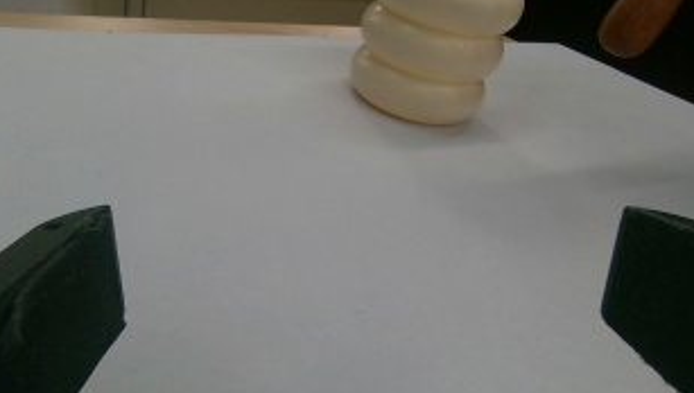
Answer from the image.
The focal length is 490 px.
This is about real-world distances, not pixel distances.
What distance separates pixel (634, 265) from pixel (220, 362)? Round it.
approx. 12 centimeters

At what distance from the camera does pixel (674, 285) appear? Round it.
approx. 8 centimeters

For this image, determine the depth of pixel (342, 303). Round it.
approx. 20 centimeters

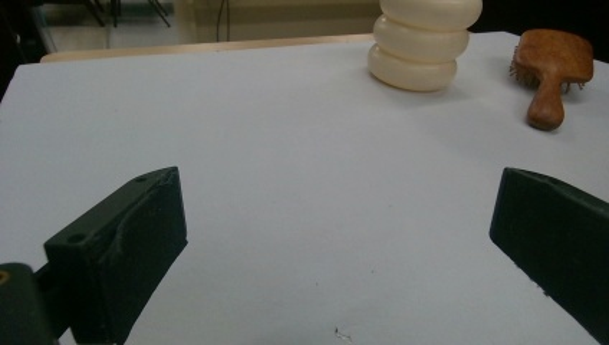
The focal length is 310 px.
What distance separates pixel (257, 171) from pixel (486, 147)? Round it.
approx. 20 centimeters

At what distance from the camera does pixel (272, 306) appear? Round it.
approx. 14 centimeters

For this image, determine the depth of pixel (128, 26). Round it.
approx. 264 centimeters

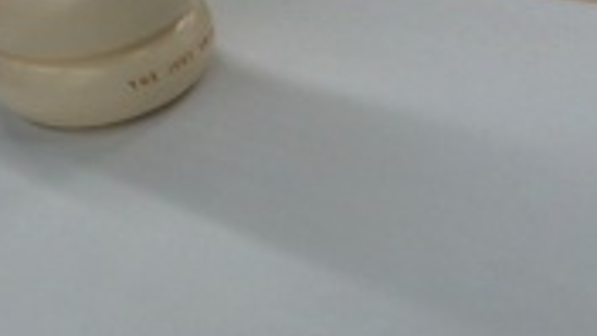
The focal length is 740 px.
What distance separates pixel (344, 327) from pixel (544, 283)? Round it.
approx. 6 centimeters

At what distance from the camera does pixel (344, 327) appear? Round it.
approx. 21 centimeters

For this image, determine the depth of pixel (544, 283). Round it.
approx. 22 centimeters

